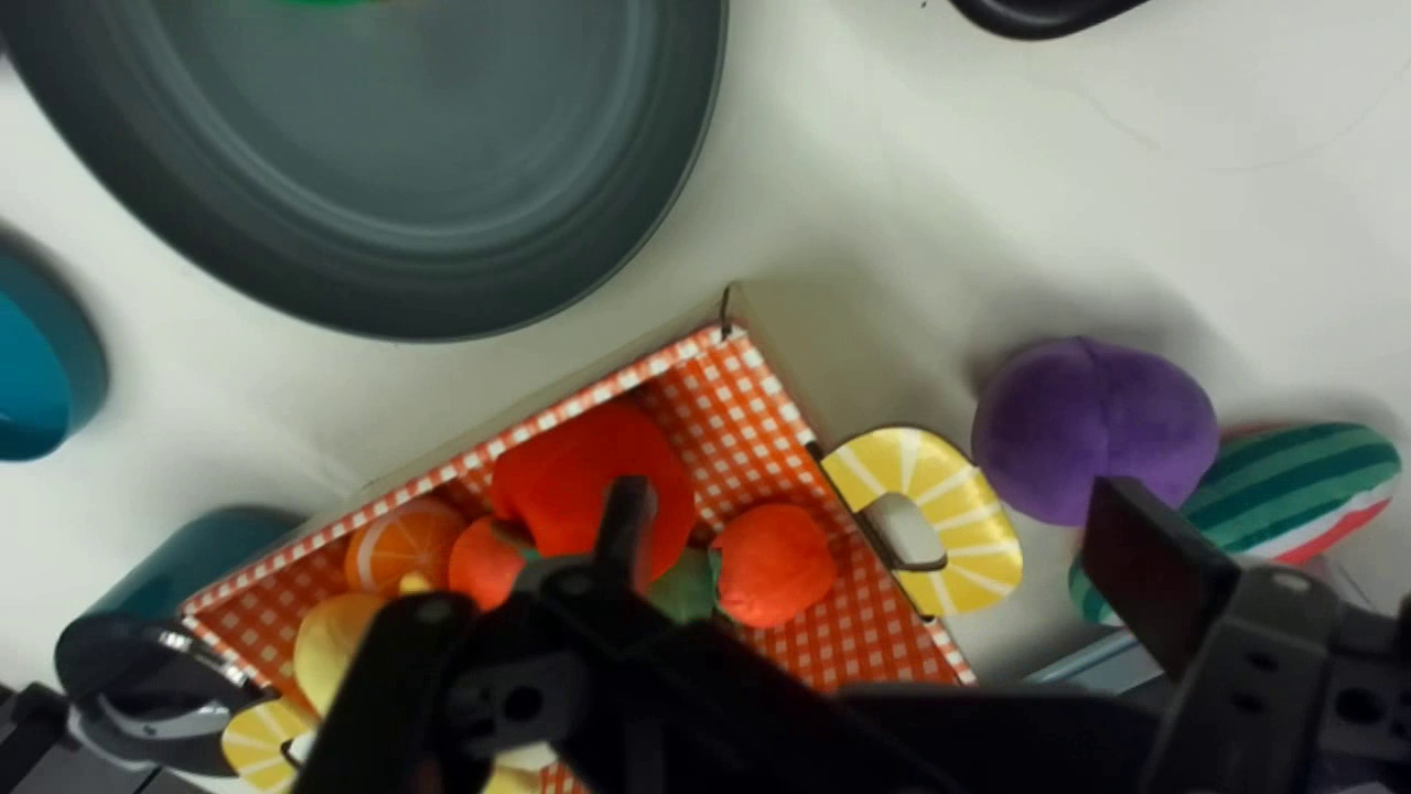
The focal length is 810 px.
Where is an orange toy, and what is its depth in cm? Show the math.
Position in the image: (776, 577)
Opposite edges: (717, 591), (825, 537)
Span in the image = sqrt((825 - 717)**2 + (591 - 537)**2) = 121 px
Physical span ~ 5.1 cm
Distance = focal length * physical span / span in the image = 810 * 5.1 / 121 = 34.1 cm
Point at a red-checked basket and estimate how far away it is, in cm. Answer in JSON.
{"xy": [702, 384], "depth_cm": 34.4}
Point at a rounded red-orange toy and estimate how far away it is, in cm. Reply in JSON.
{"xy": [487, 555], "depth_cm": 33.9}
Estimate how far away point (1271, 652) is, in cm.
9.3
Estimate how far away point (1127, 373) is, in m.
0.286
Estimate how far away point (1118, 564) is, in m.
0.147
